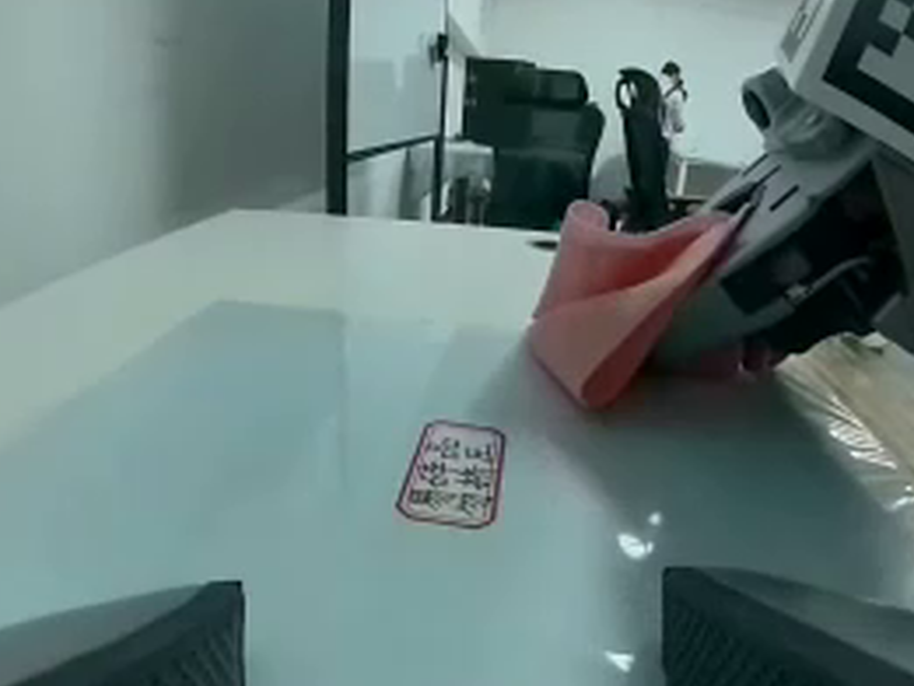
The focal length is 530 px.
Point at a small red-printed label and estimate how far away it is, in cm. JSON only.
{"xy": [449, 474], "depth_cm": 16.3}
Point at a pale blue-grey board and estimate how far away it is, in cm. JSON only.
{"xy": [348, 502], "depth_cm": 14.7}
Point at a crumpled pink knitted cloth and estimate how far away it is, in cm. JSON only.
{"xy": [621, 299], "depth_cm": 19.4}
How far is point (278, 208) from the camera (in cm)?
135.1
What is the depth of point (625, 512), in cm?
15.1
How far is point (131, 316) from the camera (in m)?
0.399
